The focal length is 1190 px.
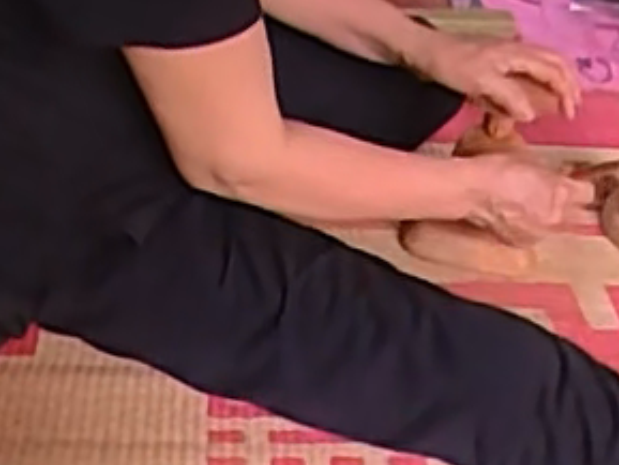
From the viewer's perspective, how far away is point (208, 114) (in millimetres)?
805

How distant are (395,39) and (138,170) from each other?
12.48 inches

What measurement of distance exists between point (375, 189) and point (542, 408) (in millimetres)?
205

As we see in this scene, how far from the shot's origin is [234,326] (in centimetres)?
89.0

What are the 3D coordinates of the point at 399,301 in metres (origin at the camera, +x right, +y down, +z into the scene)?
(0.067, 0.051, 0.906)

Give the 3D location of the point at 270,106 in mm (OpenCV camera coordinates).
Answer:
(-28, -89, 828)

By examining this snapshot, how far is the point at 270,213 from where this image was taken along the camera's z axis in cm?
90.7

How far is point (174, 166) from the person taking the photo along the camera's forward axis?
0.843m

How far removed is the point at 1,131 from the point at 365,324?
0.990ft

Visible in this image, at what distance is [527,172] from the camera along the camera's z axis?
39.12 inches

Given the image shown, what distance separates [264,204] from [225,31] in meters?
0.173

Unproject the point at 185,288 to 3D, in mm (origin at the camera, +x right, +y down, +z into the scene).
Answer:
(-92, 40, 879)

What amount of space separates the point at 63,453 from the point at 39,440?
0.070ft

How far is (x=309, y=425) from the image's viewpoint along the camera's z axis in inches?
36.43

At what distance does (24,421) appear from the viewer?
89.5 centimetres

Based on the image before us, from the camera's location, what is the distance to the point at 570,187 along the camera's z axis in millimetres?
1005

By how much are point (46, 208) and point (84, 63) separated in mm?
135

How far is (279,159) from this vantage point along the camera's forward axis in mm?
859
